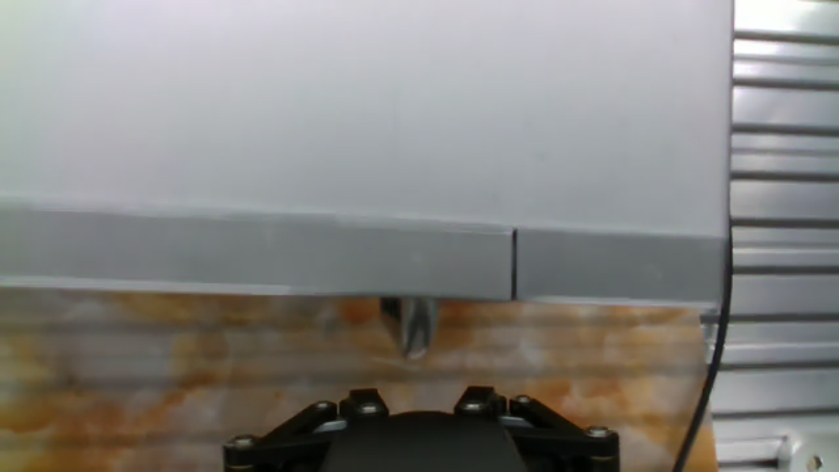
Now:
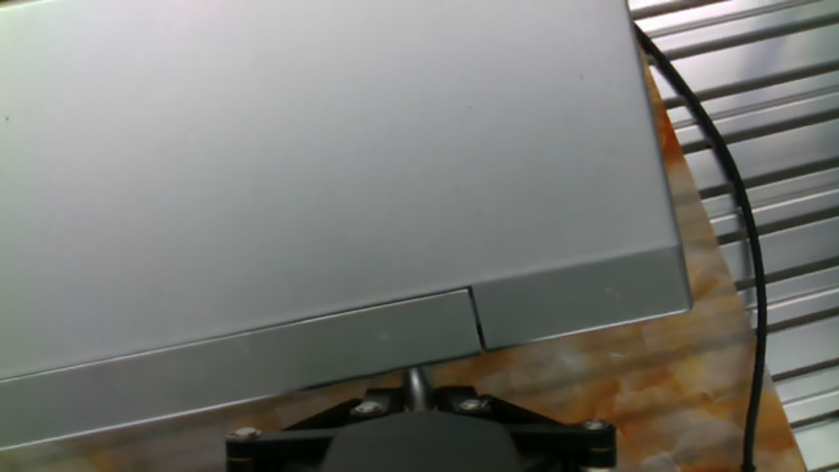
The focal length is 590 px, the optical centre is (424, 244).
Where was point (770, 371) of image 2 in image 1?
[711, 408]
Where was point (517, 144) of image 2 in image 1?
[595, 98]
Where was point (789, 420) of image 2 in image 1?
[718, 458]
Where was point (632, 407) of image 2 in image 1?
[577, 412]
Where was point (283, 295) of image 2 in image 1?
[322, 189]
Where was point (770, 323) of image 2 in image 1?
[723, 361]
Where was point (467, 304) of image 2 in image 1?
[508, 247]
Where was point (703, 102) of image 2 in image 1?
hidden
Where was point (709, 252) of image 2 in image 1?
hidden
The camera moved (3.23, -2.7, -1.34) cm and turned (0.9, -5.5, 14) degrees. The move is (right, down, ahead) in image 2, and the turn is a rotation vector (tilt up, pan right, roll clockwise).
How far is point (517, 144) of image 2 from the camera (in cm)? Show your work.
In image 1: (595, 98)
Lens distortion: small
With the camera's turn undone = (595, 98) rotated by (-0.9, 5.5, -14) degrees = (616, 59)
Parallax in x = 616 - 517 = 99 px
Pixels from centre = 616 - 424 = 192 px
Depth = (focal length · move right - pixels from centre · move ahead) / parallax = (590 · 3.23 - 192 · (-1.34)) / 99 = (1905.7 - (-257.28)) / 99 = 2162.98 / 99 = 21.8 cm
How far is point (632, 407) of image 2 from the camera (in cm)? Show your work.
In image 1: (577, 412)
Lens distortion: small
With the camera's turn undone = (577, 412) rotated by (-0.9, 5.5, -14) degrees = (679, 377)
Parallax in x = 679 - 632 = 47 px
Pixels from centre = 679 - 424 = 255 px
Depth = (focal length · move right - pixels from centre · move ahead) / parallax = (590 · 3.23 - 255 · (-1.34)) / 47 = (1905.7 - (-341.7)) / 47 = 2247.4 / 47 = 47.8 cm
